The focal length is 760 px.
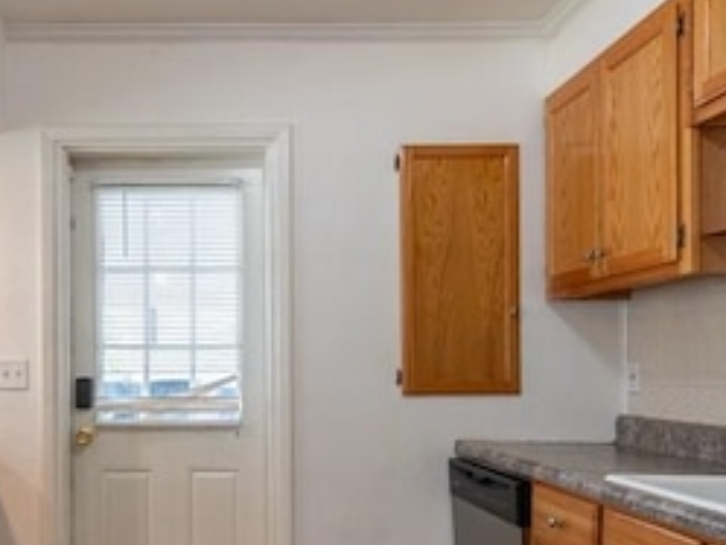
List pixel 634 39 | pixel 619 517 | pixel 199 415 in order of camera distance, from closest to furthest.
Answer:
1. pixel 619 517
2. pixel 634 39
3. pixel 199 415

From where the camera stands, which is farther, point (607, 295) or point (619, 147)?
point (607, 295)

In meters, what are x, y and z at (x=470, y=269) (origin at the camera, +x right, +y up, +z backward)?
(0.36, -0.01, -2.93)

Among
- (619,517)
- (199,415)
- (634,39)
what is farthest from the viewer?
(199,415)

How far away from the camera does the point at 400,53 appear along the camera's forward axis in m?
3.01

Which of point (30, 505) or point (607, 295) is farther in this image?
point (607, 295)

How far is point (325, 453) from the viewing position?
9.07ft

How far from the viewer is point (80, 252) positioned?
9.29ft

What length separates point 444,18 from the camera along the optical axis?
2.97m

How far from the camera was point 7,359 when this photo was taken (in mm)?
2557

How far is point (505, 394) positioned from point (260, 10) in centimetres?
164

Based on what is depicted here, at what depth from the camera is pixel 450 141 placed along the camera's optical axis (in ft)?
9.83

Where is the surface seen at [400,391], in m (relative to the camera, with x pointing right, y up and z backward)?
(0.12, -0.45, -2.84)

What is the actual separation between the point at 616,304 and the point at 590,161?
638 millimetres

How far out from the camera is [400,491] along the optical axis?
2.81m

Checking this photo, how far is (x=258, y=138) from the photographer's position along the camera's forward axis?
285 cm

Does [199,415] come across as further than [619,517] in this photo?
Yes

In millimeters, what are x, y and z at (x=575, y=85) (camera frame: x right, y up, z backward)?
(657, 590, -2759)

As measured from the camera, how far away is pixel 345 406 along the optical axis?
9.19ft

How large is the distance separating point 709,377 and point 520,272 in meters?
0.72

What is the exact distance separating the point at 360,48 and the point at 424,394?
131 centimetres

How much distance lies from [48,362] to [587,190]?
75.4 inches

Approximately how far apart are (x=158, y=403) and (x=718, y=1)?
2.11 meters
